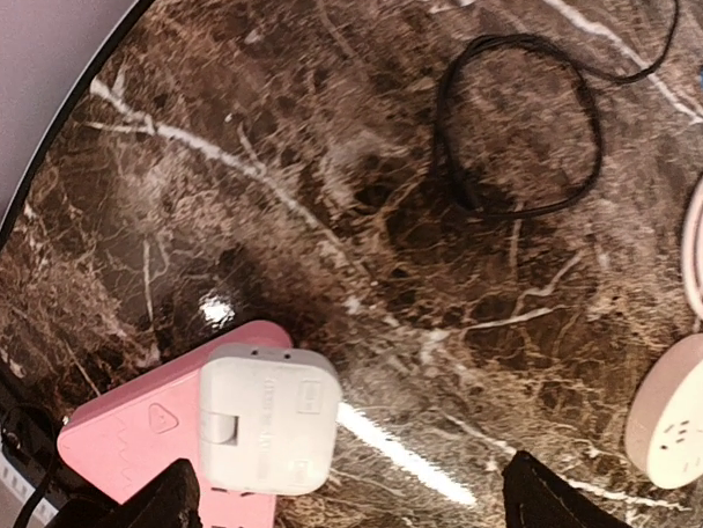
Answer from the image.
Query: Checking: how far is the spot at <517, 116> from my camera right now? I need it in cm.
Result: ~17.1 centimetres.
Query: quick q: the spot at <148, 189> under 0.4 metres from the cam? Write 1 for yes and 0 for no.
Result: 1
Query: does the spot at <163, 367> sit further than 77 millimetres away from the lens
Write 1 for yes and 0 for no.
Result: 1
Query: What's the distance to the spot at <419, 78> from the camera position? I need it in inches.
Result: ~6.7 inches.
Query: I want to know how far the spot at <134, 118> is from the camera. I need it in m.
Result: ~0.173 metres.
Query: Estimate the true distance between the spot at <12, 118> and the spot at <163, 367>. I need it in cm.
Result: ~17.0 centimetres.
